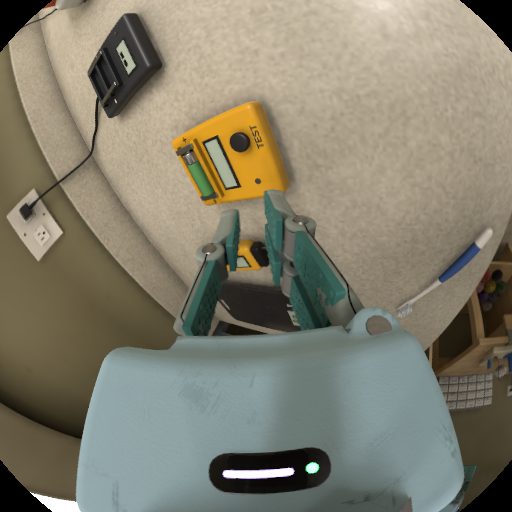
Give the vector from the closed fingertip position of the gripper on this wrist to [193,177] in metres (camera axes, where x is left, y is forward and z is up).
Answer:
(0.060, 0.050, 0.062)

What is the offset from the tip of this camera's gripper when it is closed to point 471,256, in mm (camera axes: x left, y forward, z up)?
(-236, -8, -17)

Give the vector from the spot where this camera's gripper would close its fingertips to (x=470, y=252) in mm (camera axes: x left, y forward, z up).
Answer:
(-232, -9, -13)

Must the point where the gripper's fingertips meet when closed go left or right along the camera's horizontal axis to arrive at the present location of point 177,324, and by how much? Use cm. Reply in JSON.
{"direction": "left", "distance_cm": 2.8}

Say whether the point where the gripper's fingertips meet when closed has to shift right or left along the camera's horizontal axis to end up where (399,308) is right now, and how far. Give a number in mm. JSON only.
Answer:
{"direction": "right", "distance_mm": 221}

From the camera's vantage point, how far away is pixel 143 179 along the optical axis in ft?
0.878

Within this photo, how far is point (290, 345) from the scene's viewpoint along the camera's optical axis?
0.136 ft

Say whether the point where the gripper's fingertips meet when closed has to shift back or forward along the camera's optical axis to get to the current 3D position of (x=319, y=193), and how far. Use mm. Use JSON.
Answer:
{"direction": "forward", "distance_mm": 50}

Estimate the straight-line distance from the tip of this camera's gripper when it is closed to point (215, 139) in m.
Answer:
0.096

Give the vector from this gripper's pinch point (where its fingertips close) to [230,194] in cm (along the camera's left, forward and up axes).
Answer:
(2.4, 6.6, 4.7)

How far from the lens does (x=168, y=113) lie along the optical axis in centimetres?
16.7

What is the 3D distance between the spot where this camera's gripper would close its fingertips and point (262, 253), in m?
0.129

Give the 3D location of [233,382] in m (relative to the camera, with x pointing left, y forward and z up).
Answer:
(0.004, 0.031, -0.023)

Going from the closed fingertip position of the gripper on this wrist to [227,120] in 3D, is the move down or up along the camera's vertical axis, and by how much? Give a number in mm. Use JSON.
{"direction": "up", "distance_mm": 95}

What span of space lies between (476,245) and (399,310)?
15.7 cm

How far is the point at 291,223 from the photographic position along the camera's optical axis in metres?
0.087

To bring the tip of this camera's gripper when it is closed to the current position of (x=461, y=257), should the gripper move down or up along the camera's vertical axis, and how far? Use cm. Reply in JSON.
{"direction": "down", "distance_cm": 1.8}

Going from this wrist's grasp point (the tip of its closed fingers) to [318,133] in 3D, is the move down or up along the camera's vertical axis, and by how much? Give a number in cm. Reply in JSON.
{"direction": "up", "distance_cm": 8.6}
